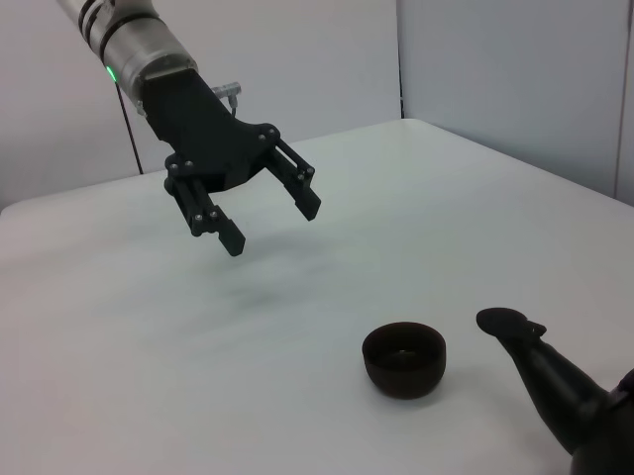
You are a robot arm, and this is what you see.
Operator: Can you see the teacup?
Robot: Yep
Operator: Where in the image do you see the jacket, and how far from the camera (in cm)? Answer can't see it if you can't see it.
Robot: can't see it
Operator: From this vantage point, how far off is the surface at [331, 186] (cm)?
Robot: 71 cm
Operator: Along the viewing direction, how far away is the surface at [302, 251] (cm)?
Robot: 56 cm
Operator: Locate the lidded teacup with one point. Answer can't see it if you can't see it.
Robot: can't see it
